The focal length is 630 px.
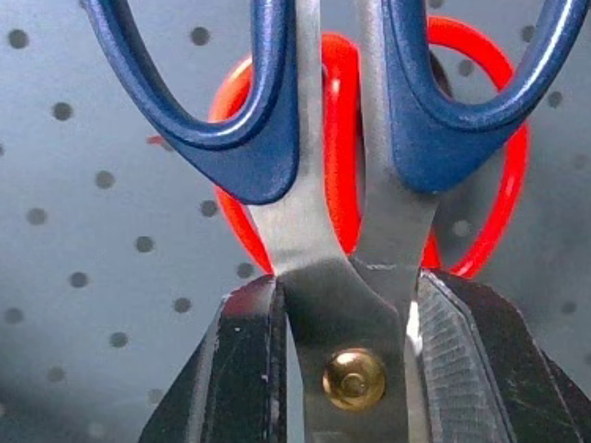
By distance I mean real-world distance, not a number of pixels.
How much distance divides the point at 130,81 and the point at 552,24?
5.8 centimetres

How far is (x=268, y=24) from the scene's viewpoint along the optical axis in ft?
0.275

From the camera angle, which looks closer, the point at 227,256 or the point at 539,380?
the point at 539,380

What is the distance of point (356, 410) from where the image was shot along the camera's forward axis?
0.102m

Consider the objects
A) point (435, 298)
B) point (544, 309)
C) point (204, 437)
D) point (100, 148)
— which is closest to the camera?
point (204, 437)

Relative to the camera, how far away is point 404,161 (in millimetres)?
86

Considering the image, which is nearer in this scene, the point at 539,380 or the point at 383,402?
the point at 539,380

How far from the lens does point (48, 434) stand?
0.222m

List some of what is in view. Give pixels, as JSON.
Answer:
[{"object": "dark-blue-handled scissors", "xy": [345, 96]}]

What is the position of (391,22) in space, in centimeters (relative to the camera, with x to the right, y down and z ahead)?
(1.3, -2.7, 8.4)

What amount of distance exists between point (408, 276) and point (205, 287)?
13.0 centimetres

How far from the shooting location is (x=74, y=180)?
0.203 metres

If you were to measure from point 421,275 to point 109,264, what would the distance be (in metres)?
0.140

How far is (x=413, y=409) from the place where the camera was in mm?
106

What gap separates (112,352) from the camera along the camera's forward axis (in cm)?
21.7

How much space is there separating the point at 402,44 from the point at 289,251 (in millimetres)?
34

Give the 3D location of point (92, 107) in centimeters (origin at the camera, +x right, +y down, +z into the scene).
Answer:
(-6.5, -3.6, 19.8)

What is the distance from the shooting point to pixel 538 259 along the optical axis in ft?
0.765
